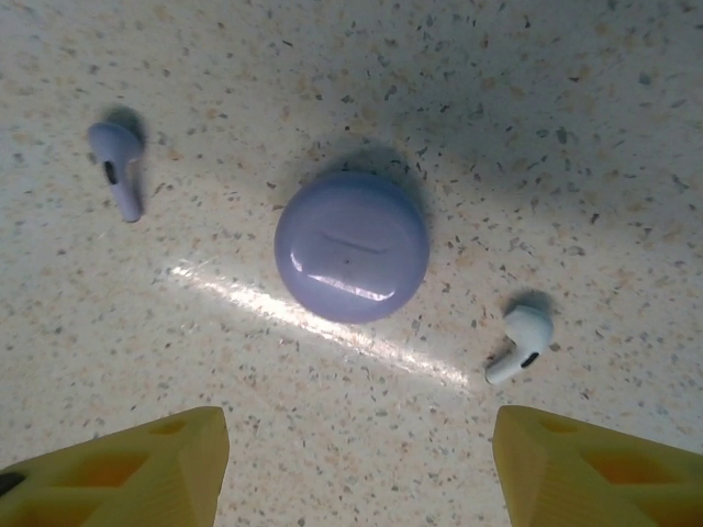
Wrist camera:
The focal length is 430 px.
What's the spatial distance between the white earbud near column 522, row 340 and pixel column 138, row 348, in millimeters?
146 mm

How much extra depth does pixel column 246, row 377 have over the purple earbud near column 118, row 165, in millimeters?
37 mm

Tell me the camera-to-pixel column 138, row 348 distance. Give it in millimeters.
173 mm

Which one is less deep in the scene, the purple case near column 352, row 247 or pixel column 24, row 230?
the purple case near column 352, row 247

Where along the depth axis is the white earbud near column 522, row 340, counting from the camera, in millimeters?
145 mm

